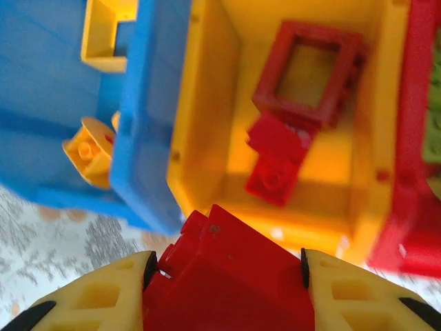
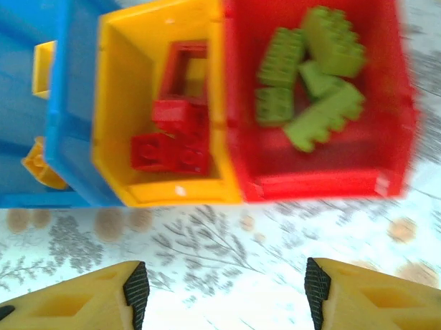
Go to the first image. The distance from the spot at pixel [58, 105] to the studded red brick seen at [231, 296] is 0.247 m.
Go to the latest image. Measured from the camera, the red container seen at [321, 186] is 0.213 m away.
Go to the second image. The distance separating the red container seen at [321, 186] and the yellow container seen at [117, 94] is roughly 0.200 m.
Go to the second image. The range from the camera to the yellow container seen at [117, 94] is 0.264 m.
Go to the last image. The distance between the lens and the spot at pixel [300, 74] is 0.252 m.
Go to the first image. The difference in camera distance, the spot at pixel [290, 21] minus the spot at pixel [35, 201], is -0.040 m.
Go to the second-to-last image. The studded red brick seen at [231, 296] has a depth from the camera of 0.074 m.
